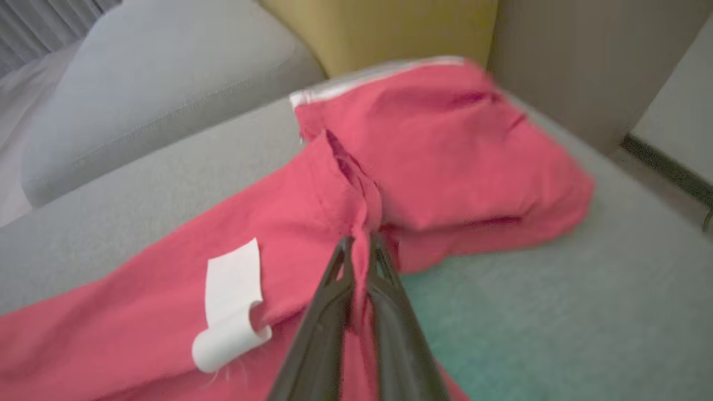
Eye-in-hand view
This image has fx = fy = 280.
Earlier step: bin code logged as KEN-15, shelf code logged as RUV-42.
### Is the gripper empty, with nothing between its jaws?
No, it's pinching red cloth.

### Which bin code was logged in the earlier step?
KEN-15

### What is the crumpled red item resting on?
The red item is resting on a grey-green padded surface.

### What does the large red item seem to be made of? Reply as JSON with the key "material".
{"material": "fabric"}

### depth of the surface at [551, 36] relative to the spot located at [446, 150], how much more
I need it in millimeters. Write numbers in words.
Two hundred thirty-two millimetres

